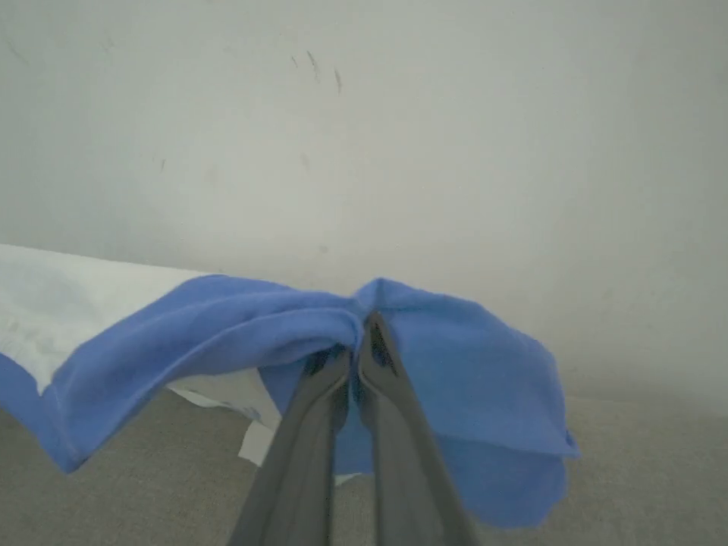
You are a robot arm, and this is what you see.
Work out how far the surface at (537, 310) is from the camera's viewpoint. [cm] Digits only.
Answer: 38.6
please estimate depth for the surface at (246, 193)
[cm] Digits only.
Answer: 35.5
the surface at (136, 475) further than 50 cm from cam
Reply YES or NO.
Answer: NO.
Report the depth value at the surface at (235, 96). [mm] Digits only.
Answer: 303
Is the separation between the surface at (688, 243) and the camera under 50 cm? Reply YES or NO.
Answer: YES.
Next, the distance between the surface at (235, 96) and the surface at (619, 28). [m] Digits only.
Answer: 0.280
